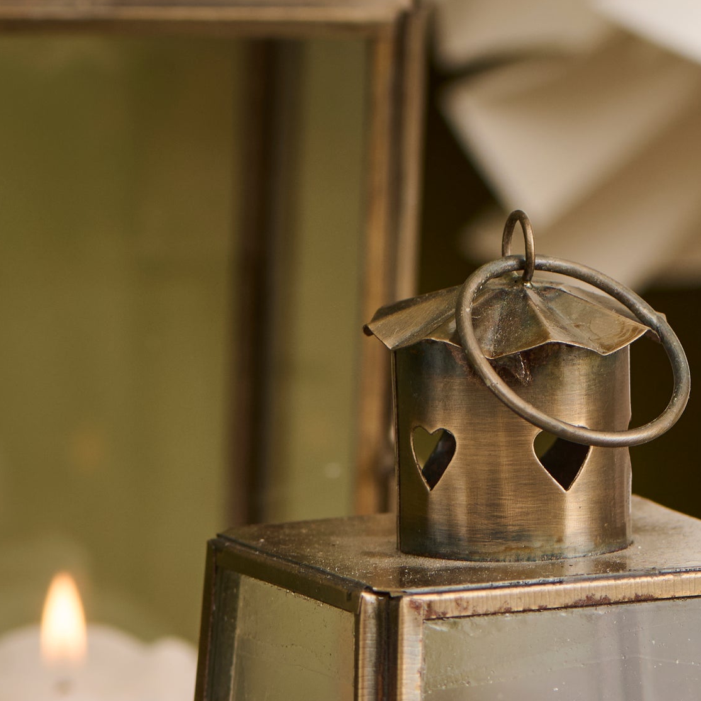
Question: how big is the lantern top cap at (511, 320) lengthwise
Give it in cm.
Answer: 3.1 cm

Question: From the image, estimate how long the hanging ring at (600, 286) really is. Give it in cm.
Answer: 2.8 cm

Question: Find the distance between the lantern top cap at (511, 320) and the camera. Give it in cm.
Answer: 38.0 cm

